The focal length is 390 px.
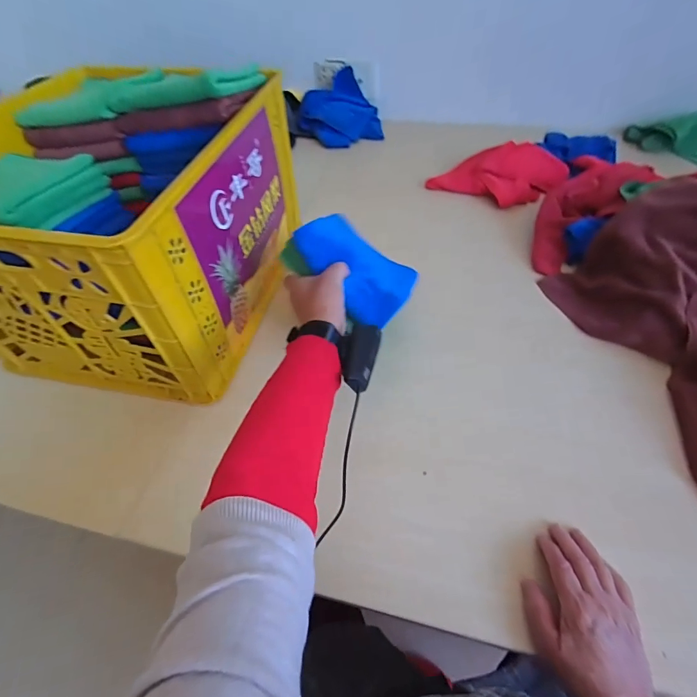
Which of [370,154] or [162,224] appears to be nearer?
[162,224]

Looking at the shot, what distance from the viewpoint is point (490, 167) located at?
36.75 inches

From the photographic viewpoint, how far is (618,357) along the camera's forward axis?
0.582 meters

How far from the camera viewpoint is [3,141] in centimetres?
61.9

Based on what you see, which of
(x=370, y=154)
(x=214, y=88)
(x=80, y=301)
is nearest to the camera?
(x=80, y=301)

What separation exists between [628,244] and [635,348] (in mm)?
172

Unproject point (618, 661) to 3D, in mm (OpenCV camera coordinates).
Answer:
(238, 275, 347)

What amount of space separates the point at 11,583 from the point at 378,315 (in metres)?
2.280

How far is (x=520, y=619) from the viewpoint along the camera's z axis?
0.399m

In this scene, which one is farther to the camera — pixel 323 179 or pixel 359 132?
pixel 359 132

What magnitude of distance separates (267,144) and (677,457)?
0.727 m

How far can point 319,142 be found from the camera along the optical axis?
1.186 meters

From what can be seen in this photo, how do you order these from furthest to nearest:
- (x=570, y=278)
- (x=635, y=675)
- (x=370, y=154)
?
1. (x=370, y=154)
2. (x=570, y=278)
3. (x=635, y=675)

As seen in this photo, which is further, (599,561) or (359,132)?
(359,132)

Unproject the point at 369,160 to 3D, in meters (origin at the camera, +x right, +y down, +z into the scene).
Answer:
(0.057, -0.514, 1.079)

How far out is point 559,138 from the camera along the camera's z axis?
1.006 m

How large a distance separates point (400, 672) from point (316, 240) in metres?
0.582

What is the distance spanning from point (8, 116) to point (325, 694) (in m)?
0.939

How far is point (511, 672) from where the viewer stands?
1.779 feet

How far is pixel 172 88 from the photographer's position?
0.540 meters

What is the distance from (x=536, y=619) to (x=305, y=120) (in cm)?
128.8

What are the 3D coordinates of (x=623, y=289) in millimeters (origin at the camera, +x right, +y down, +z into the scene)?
(448, -96, 642)

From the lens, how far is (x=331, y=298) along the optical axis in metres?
0.467
